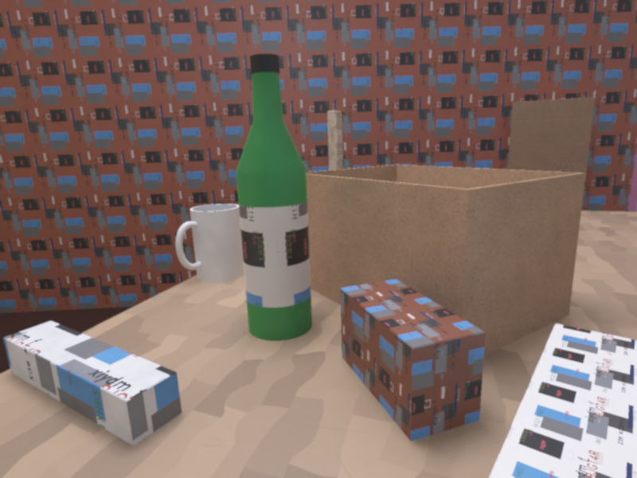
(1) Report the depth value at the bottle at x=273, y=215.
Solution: 42.5 cm
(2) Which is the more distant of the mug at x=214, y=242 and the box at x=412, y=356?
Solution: the mug
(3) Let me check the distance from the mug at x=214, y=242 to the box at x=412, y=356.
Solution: 43.3 cm
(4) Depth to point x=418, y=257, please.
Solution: 41.6 cm
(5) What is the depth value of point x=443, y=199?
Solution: 37.8 cm
